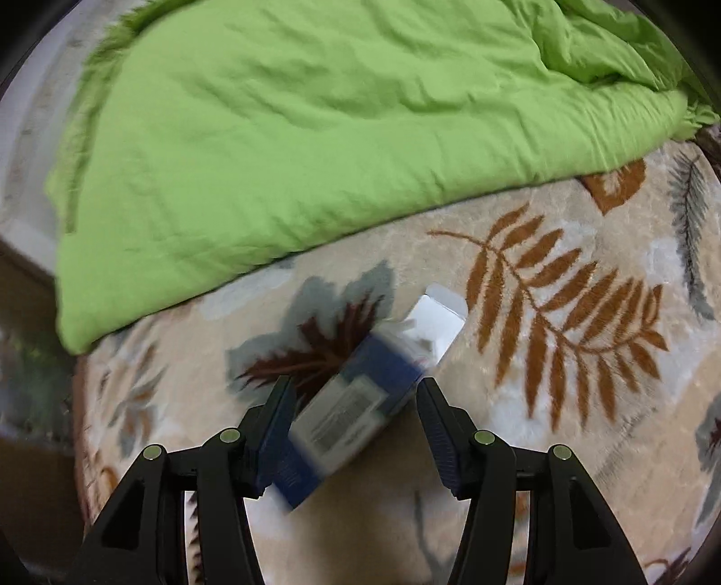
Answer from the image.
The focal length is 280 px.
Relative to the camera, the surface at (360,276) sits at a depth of 19.0 centimetres.
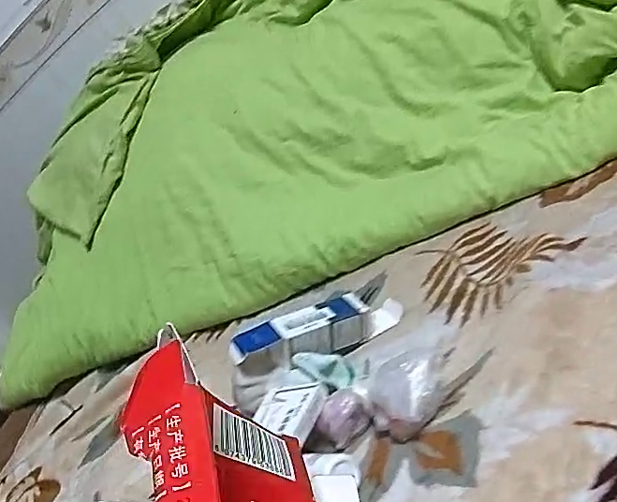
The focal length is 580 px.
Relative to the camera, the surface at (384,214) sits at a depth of 60.9 centimetres.
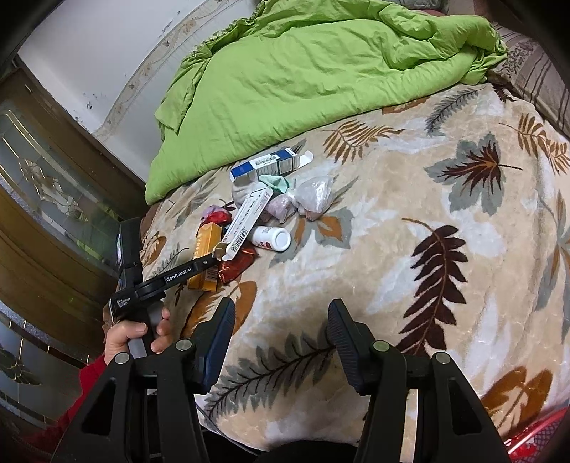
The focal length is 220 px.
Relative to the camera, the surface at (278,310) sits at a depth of 23.5 centimetres.
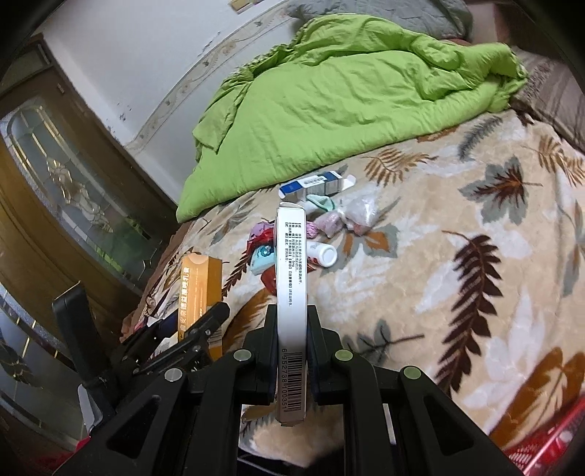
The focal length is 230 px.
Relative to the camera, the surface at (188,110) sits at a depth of 86.2 centimetres.
